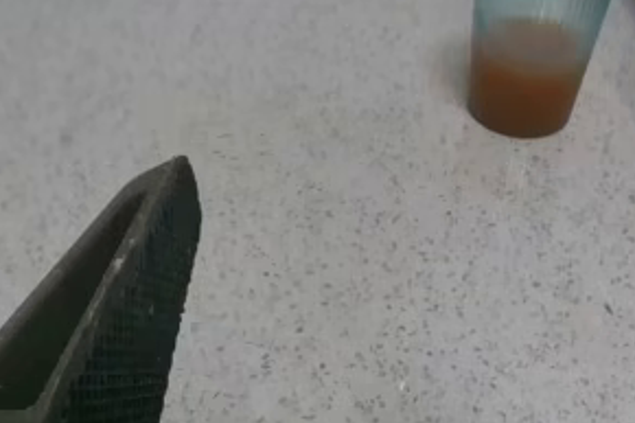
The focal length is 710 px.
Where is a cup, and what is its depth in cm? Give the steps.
Pixel: (522, 75)
Opposite edges: (474, 30), (597, 37)
Span in pixels = √((597 - 474)² + (37 - 30)²) = 123 px
Real span ≈ 7.2 cm
Depth = focal length × real span / span in pixels = 710 × 7.2 / 123 = 41.6 cm
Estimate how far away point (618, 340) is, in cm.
34.5
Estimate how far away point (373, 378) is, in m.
0.32
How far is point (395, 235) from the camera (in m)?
0.39
